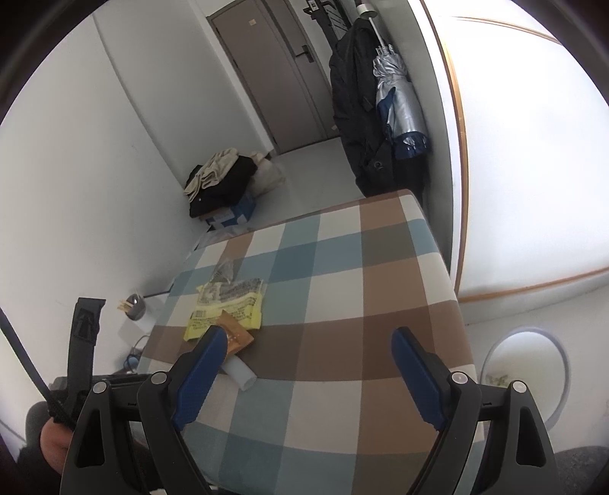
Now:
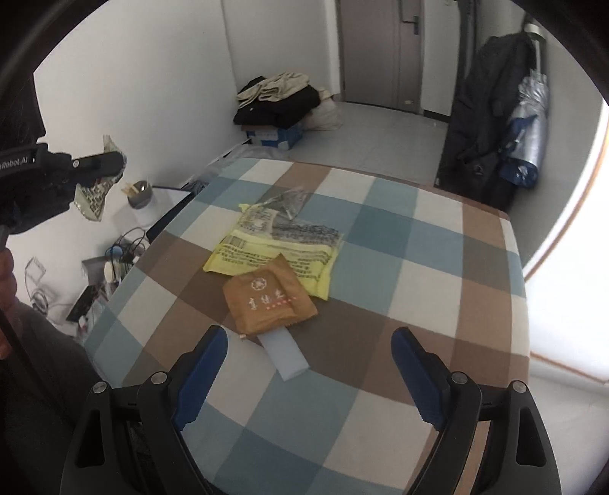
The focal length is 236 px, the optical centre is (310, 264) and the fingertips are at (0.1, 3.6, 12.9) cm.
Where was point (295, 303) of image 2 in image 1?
[238, 338]
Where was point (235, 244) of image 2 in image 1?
[199, 316]
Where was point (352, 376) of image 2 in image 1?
[287, 374]
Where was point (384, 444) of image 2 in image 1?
[324, 417]
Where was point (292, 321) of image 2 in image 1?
[238, 350]
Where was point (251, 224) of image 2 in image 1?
[205, 298]
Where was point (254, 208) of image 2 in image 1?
[205, 287]
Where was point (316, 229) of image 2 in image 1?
[245, 284]
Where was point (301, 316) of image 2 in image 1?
[243, 345]
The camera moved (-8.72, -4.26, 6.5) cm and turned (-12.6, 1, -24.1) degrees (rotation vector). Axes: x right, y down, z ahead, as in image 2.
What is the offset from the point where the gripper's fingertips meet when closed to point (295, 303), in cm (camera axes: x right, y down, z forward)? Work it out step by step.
Match in image 1: (238, 338)
Lens distortion: too large to triangulate
Depth ≈ 18.5 cm
Right of the camera = (x - centre x) * depth / focal length = (295 - 310) * 18.5 / 236 = -1.2 cm
Down from the camera = (y - centre y) * depth / focal length = (303 - 264) * 18.5 / 236 = 3.1 cm
Offset = (right, down, depth) - fingertips = (-1.2, 3.1, 18.5) - (0.1, 3.6, 12.9) = (-1.3, -0.5, 5.6) cm
If I closed now, would that point be between the fingertips? no
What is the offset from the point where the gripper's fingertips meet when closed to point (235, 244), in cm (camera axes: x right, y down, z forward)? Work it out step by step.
Match in image 1: (199, 316)
Lens distortion: too large to triangulate
Depth ≈ 23.4 cm
Right of the camera ≈ -7.8 cm
Down from the camera ≈ -2.0 cm
Offset = (right, down, depth) - fingertips = (-7.8, -2.0, 23.4) - (0.1, 3.6, 12.9) = (-7.9, -5.6, 10.5) cm
If I closed now, would that point be between the fingertips? no
